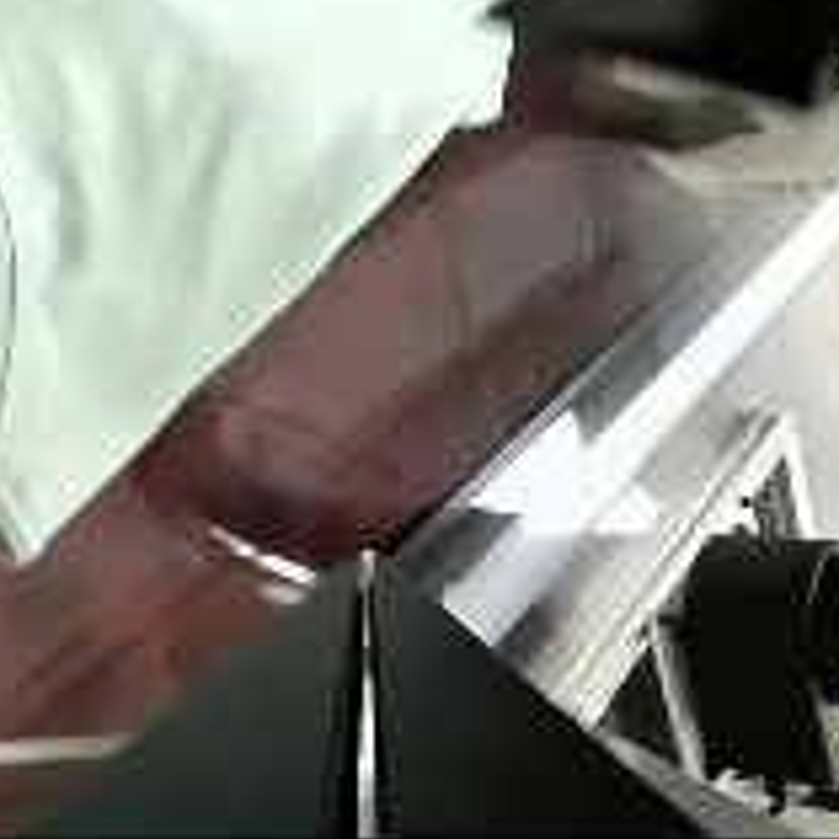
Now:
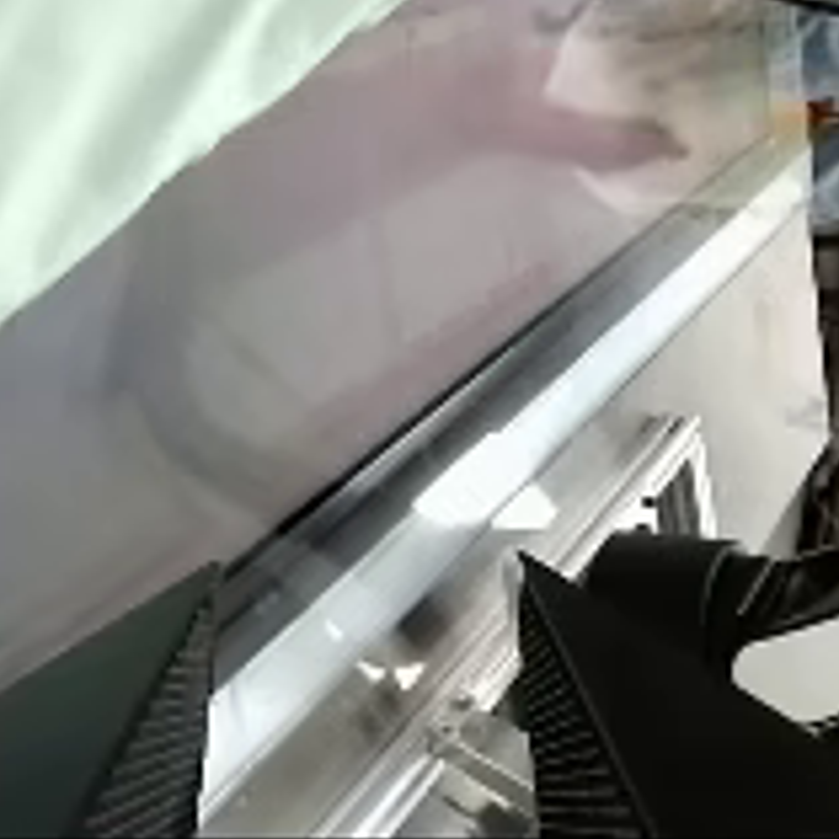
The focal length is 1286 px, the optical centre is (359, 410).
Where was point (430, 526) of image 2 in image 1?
[532, 538]
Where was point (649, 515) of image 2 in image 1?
[746, 515]
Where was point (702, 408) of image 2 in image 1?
[797, 400]
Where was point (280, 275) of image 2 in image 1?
[378, 299]
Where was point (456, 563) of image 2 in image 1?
[562, 571]
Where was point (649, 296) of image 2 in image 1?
[739, 291]
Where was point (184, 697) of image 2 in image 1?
on the gripper
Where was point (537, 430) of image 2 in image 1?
[633, 435]
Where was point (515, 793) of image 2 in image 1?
hidden
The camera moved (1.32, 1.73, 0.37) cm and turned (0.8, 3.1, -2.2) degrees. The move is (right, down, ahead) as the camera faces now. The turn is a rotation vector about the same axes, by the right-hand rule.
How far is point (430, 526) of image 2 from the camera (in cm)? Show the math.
In image 1: (532, 538)
Lens distortion: small
Without the rotation = (532, 538) rotated by (-0.8, -3.1, 2.2) degrees = (456, 561)
Disparity in y = 561 - 526 = 35 px
Pixels from centre = 561 - 410 = 151 px
Depth = (focal length * move down - pixels from centre * move ahead) / disparity = (1286 * 1.73 - 151 * 0.37) / 35 = (2224.78 - 55.87) / 35 = 2168.91 / 35 = 62.0 cm
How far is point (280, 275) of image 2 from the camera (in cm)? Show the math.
In image 1: (378, 299)
Lens distortion: small
Without the rotation = (378, 299) rotated by (-0.8, -3.1, 2.2) degrees = (312, 316)
Disparity in y = 316 - 275 = 41 px
Pixels from centre = 316 - 410 = -94 px
Depth = (focal length * move down - pixels from centre * move ahead) / disparity = (1286 * 1.73 - (-94) * 0.37) / 41 = (2224.78 - (-34.78)) / 41 = 2259.56 / 41 = 55.1 cm
